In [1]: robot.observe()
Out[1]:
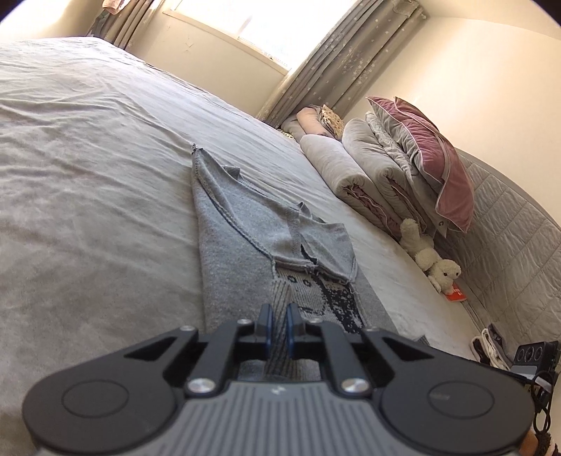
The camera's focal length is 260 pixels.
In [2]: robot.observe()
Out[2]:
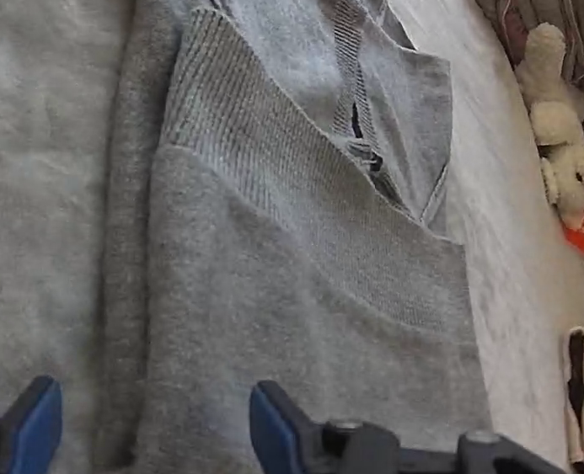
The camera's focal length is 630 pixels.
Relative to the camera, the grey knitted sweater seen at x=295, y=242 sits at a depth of 9.7 inches.
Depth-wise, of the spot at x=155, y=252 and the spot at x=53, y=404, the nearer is the spot at x=53, y=404.
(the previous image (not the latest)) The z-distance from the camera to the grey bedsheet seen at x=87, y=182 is 8.0 inches.
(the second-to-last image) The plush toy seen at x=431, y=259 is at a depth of 34.0 inches.
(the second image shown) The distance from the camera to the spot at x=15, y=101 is 6.7 inches.
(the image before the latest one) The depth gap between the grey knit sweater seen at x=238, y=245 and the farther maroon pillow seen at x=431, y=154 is 18.8 inches.
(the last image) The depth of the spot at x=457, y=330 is 14.9 inches.
